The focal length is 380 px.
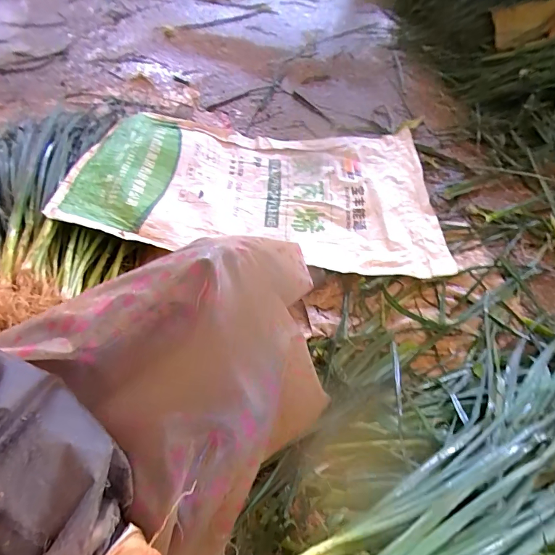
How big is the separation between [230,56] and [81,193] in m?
1.032

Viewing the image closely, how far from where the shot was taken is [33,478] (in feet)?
0.933

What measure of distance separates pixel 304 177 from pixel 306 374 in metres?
0.658

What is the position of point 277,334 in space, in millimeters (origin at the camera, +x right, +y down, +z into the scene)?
(0, 65, 434)

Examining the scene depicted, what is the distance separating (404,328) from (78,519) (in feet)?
2.219

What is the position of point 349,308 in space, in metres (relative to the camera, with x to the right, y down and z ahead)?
(0.162, 0.070, 0.848)

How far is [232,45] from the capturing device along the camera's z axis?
58.84 inches

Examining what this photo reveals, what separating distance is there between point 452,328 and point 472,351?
0.190ft

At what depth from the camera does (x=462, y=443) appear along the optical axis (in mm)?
563

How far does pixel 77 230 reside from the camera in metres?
0.768

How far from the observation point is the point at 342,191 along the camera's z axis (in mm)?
1027

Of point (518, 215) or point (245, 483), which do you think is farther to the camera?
point (518, 215)

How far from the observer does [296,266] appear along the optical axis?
585 mm

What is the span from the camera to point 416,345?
0.785m

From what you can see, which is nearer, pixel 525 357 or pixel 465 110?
pixel 525 357

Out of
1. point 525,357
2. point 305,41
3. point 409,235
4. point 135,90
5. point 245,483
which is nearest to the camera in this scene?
point 245,483

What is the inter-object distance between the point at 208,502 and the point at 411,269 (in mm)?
680

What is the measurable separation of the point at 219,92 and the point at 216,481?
1.352 meters

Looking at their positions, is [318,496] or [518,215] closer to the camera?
[318,496]

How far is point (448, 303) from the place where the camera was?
859 millimetres

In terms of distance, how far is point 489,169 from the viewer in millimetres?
1128

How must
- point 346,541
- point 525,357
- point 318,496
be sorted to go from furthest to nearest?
point 525,357
point 318,496
point 346,541

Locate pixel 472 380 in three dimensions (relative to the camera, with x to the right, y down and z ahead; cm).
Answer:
(38.0, 20.2, 74.1)
